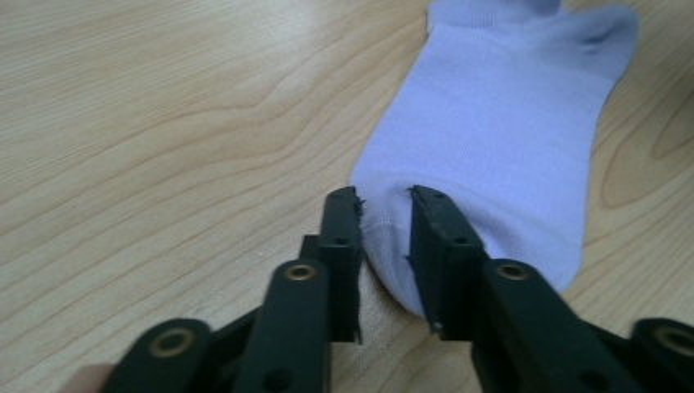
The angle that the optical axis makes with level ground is 61°.
